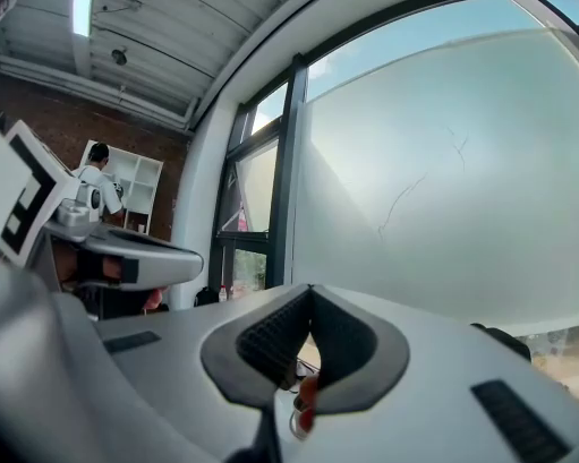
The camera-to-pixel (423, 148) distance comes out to 461 millimeters.
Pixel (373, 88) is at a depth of 601 millimeters.
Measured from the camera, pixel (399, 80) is 498 millimeters away.
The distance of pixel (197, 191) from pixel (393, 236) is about 1548 millimeters.
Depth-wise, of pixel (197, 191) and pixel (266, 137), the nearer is pixel (266, 137).
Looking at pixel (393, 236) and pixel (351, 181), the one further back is pixel (351, 181).
